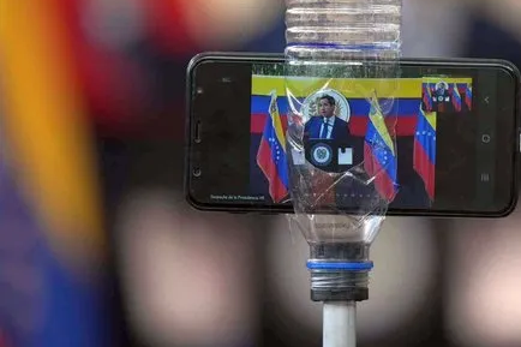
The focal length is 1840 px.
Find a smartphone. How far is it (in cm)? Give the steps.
Pixel: (420, 111)
Edges: (187, 130), (516, 139)
Apparent size = sqrt((516 - 187)^2 + (139 - 130)^2) = 329 px
Real size: about 15.8 cm
Depth = focal length * real size / apparent size = 1840 * 15.8 / 329 = 88.4 cm
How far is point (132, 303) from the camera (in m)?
0.919
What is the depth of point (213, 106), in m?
0.884
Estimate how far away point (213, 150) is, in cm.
88.5
